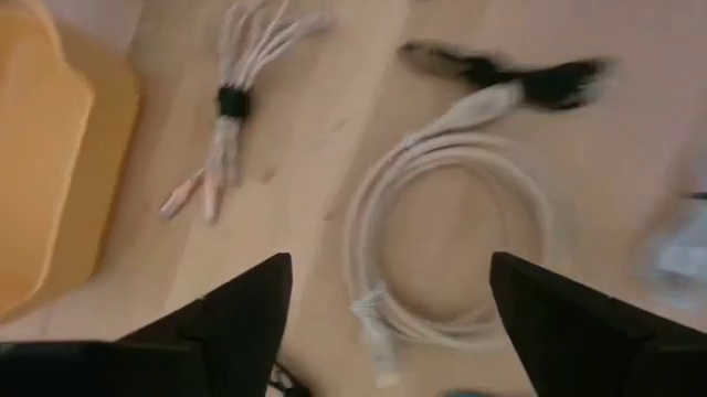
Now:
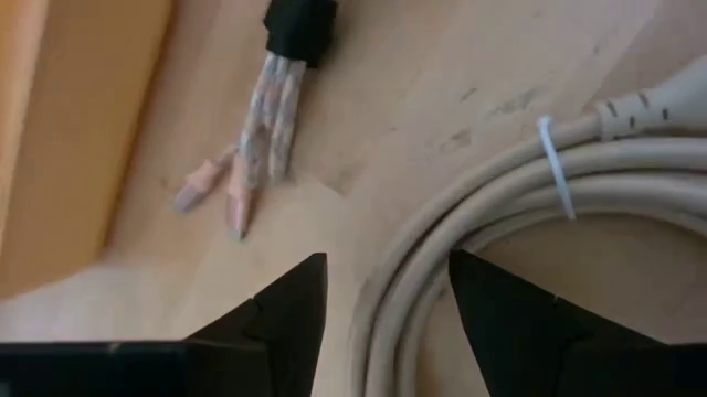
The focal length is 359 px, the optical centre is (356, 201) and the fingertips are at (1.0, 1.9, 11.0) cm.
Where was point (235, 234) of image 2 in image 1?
[210, 222]
